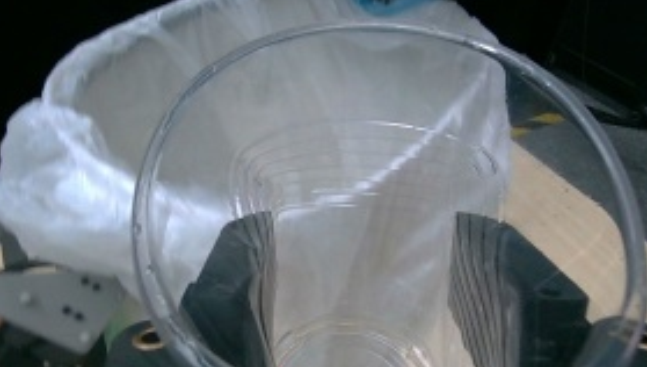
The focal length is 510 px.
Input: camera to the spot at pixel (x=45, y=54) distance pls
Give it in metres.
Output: 1.047 metres
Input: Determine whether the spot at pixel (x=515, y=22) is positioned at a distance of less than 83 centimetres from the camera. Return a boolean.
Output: false
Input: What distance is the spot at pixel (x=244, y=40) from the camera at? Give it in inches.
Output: 13.4 inches
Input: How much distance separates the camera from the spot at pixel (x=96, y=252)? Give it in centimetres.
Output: 19.7 centimetres
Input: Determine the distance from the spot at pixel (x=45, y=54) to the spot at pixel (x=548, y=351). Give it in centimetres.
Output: 118.2 centimetres
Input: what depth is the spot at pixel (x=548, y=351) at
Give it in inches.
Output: 2.9 inches
